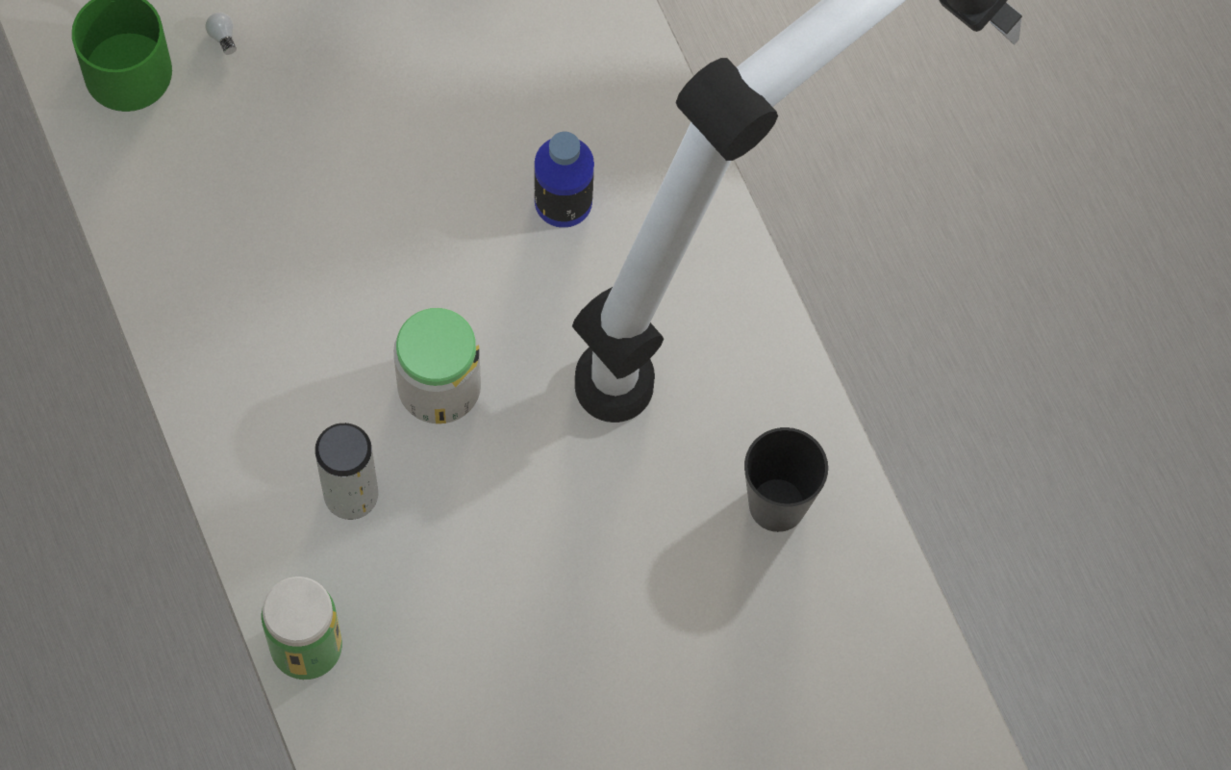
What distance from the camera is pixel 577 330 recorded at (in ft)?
9.30

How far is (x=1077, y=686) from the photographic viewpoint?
12.520ft

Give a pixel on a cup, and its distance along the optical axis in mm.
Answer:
[784,476], 2928 mm

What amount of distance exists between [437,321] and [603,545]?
27.0 centimetres

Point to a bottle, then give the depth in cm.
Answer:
[564, 180], 293.9 cm

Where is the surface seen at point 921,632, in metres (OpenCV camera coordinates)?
(0.293, 0.237, 2.887)

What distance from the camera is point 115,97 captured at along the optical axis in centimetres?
303.5

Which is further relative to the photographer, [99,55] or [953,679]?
[99,55]

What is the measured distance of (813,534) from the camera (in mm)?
2920

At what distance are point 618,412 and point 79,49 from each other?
2.166 ft

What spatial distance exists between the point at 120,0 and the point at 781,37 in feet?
2.59

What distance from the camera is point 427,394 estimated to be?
287.1 centimetres

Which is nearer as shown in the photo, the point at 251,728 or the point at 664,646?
the point at 664,646

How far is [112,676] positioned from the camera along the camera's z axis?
3.79 meters

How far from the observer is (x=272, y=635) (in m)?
2.75

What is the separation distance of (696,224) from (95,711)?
143.2 cm

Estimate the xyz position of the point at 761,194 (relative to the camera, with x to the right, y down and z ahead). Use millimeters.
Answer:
(196, -255, 4051)

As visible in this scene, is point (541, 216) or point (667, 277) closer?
point (667, 277)

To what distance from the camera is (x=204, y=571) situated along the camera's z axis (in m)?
3.84
